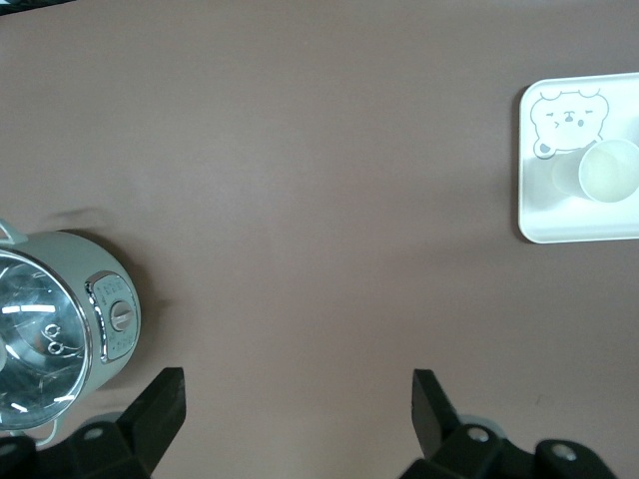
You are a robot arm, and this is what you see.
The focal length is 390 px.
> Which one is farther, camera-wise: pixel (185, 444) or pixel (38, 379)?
pixel (185, 444)
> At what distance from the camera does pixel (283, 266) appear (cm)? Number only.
58.2
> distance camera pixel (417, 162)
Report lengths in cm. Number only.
54.8
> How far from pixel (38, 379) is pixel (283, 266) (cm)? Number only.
37.0
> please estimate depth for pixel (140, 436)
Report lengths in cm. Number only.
11.7
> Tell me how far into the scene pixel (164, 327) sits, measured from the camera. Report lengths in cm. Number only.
61.0
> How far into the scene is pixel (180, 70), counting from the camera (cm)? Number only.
55.2
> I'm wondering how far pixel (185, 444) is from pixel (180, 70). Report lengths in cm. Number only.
58.9
